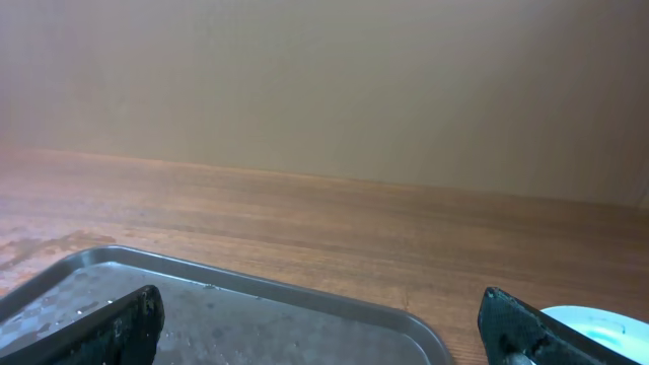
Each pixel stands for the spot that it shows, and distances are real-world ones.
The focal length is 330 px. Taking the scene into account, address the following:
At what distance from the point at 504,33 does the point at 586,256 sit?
34.6 cm

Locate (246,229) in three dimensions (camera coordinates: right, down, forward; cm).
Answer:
(-10.5, 6.8, 46.3)

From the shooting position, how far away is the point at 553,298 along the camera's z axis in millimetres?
372

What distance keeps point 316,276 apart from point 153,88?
0.469 meters

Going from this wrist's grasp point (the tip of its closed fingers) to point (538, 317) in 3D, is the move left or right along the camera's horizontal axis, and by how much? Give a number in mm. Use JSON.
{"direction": "right", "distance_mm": 48}

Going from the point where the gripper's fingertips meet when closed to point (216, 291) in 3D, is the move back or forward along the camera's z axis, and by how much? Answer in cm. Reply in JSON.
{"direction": "forward", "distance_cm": 25.4}

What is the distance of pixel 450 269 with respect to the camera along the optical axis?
0.411 metres

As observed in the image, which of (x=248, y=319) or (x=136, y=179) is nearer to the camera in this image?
(x=248, y=319)

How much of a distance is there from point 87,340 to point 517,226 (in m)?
0.576

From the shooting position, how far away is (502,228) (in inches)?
19.94

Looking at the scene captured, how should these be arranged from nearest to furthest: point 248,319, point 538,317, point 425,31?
point 538,317 < point 248,319 < point 425,31

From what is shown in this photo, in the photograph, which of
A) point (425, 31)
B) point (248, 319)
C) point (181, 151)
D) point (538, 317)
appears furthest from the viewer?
point (181, 151)

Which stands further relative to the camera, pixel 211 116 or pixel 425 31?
pixel 211 116

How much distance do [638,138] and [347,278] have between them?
0.562 metres

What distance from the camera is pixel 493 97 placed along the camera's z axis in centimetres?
54.7

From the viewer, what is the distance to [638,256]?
1.517 feet

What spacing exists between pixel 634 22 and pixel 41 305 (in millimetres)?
828

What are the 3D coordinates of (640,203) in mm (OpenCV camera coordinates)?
(584, 40, 597)

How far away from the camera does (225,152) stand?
64.5 centimetres

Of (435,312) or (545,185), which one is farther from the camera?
(545,185)

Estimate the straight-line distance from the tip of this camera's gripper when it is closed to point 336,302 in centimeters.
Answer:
25.4

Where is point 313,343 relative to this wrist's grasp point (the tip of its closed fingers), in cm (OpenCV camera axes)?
(-0.7, 11.3, 20.4)

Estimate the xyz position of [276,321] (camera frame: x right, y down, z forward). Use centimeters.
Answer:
(-4.4, 13.6, 31.8)

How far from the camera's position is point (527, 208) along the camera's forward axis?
57.3 centimetres

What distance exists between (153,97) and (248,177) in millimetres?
233

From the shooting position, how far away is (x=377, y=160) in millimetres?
618

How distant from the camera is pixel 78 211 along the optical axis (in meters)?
0.478
